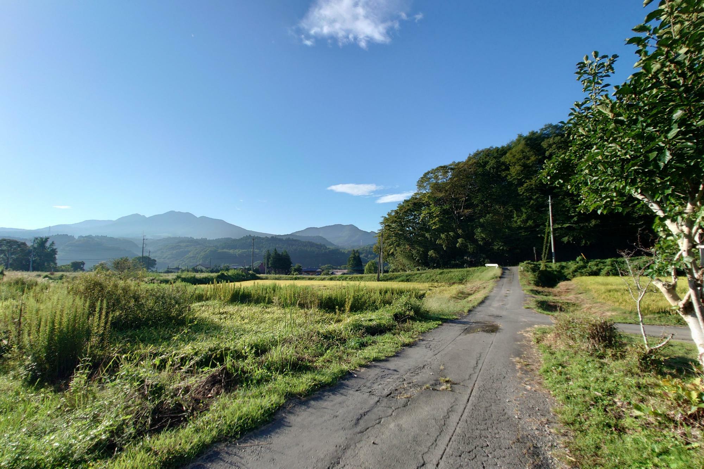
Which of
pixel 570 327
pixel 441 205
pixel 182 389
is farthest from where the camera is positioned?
pixel 441 205

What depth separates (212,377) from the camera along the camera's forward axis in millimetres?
4328

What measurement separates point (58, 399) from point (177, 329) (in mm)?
4491

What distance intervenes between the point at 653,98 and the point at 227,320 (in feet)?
34.6

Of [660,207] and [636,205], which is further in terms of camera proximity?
[636,205]

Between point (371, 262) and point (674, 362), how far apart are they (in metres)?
55.2

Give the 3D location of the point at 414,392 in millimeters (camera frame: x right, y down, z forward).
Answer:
(939, 2356, 4230)

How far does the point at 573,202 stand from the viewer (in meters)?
35.3

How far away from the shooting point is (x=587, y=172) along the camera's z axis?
348cm

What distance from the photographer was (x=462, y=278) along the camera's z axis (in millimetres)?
33656

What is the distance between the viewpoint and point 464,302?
16938 mm

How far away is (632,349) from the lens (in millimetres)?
4715

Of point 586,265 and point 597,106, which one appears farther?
point 586,265

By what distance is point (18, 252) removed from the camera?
51.0m

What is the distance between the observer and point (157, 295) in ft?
31.8

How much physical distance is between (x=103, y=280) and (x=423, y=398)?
31.4 feet

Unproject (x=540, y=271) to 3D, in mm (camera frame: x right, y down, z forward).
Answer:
(16562, 3223, 24922)

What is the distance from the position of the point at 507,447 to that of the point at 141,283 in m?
11.5

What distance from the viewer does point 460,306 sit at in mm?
14297

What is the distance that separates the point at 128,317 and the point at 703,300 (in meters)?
11.9

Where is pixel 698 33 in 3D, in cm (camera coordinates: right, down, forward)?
(269, -156, 220)

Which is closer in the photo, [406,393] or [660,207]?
[660,207]

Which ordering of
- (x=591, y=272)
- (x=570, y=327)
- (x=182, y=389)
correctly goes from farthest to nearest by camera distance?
(x=591, y=272) → (x=570, y=327) → (x=182, y=389)
